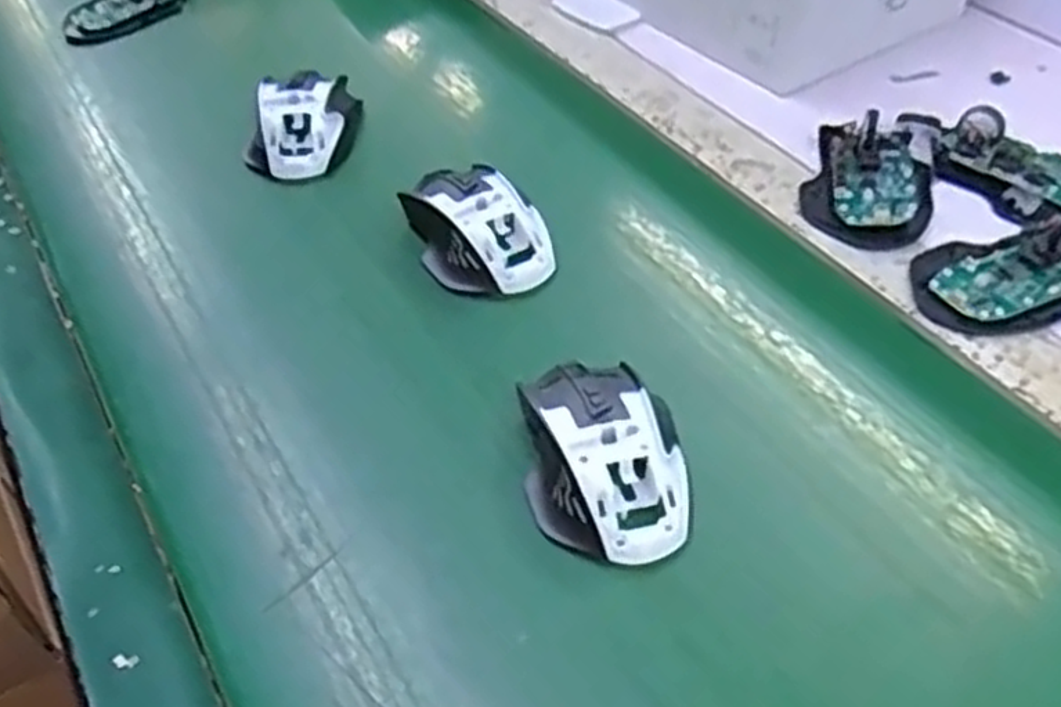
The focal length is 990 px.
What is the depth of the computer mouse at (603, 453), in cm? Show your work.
Opposite edges: (623, 362), (621, 568)
Real span ≈ 9.7 cm
Span in pixels = √((623 − 621)² + (568 − 362)²) = 206 px
Depth = focal length × real span ÷ span in pixels = 990 × 9.7 ÷ 206 = 46.6 cm
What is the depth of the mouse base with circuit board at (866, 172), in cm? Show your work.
Opposite edges: (868, 110), (868, 250)
Real span ≈ 8.5 cm
Span in pixels = 250 − 110 = 140 px
Depth = focal length × real span ÷ span in pixels = 990 × 8.5 ÷ 140 = 60.1 cm
